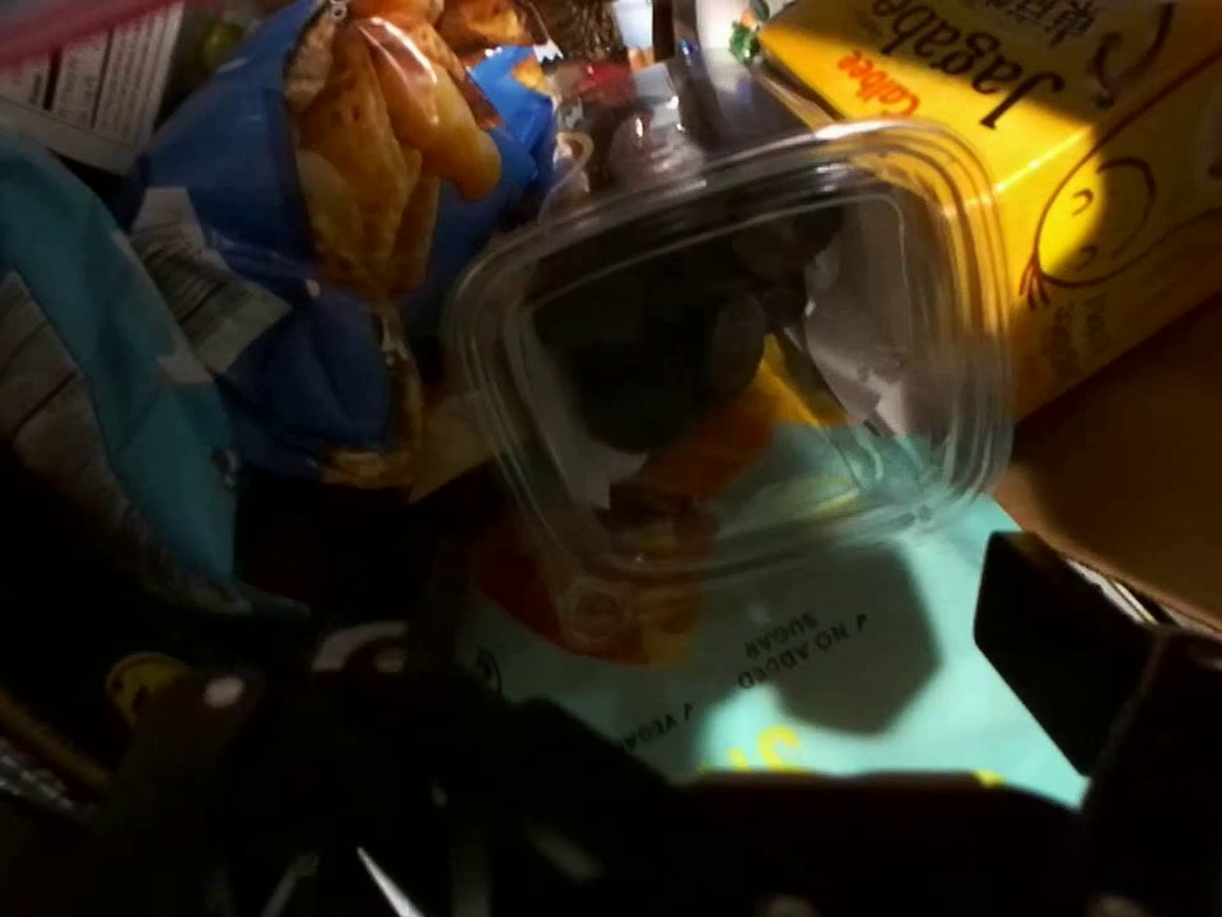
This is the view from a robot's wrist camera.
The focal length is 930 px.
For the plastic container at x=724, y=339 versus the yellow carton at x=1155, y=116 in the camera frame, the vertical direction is down.
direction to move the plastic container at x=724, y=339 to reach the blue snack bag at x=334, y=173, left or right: left
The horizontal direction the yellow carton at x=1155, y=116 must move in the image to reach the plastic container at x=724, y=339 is left.
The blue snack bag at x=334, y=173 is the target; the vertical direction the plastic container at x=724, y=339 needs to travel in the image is up.
